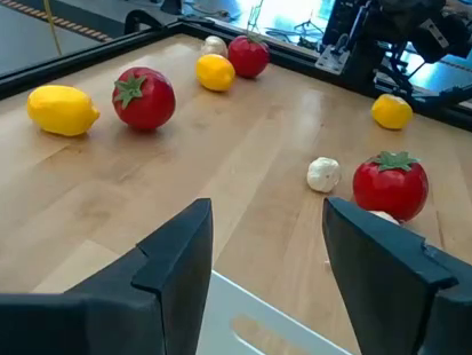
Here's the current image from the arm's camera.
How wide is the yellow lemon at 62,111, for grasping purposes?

It's about 46 millimeters across.

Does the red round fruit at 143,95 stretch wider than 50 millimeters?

yes

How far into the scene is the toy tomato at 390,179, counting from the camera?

Roughly 346 millimeters.

